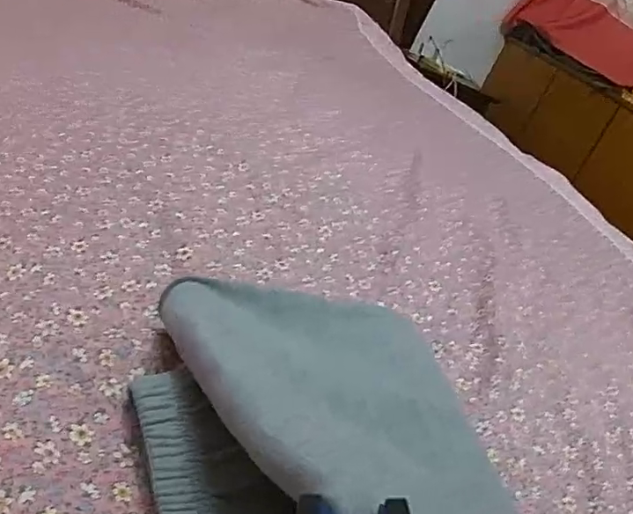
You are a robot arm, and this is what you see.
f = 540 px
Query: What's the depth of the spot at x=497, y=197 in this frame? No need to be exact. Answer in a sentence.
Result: The spot at x=497, y=197 lies at roughly 72cm from the camera.
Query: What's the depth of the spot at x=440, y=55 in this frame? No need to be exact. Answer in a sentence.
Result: The spot at x=440, y=55 lies at roughly 235cm from the camera.
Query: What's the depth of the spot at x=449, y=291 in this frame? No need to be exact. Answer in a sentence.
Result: The spot at x=449, y=291 lies at roughly 43cm from the camera.
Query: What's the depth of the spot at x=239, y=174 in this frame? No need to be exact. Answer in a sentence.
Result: The spot at x=239, y=174 lies at roughly 47cm from the camera.
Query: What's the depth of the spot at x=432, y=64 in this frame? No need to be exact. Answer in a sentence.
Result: The spot at x=432, y=64 lies at roughly 221cm from the camera.
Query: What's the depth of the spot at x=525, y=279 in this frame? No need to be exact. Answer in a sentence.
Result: The spot at x=525, y=279 lies at roughly 52cm from the camera.
